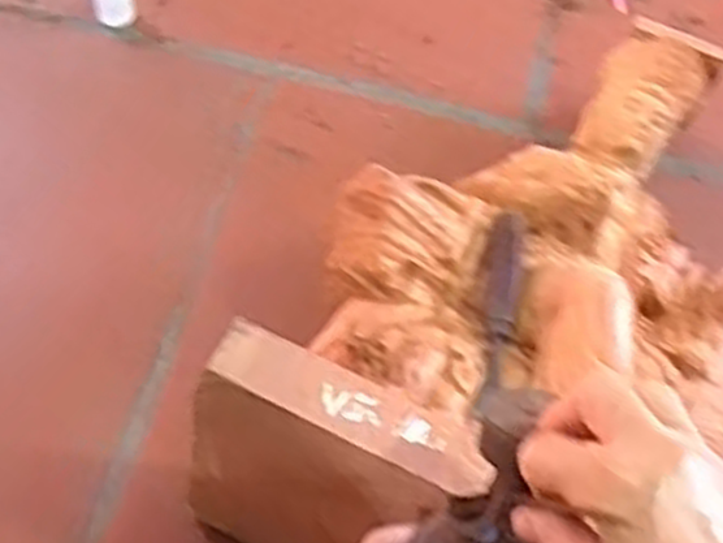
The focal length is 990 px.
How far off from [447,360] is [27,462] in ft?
1.378

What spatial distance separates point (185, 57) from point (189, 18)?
6.5cm

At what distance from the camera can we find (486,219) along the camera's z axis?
2.402ft

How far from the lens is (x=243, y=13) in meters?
1.011

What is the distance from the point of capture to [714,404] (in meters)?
0.721

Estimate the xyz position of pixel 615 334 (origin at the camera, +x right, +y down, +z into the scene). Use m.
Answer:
(0.151, 0.036, 0.633)

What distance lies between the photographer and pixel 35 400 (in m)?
0.863

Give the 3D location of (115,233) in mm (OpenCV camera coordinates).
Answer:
(-223, -35, 874)

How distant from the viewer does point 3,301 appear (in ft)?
2.839

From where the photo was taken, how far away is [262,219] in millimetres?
885

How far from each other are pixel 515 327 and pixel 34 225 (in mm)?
449

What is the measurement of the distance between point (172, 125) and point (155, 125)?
0.052 ft

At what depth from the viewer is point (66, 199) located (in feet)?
2.866

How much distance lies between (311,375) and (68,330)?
0.387 metres

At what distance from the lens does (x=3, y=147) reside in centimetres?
88.1

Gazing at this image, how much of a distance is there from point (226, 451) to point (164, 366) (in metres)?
0.200

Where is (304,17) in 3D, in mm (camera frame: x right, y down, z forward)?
(-61, -265, 1012)

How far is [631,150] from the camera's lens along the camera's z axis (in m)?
0.826
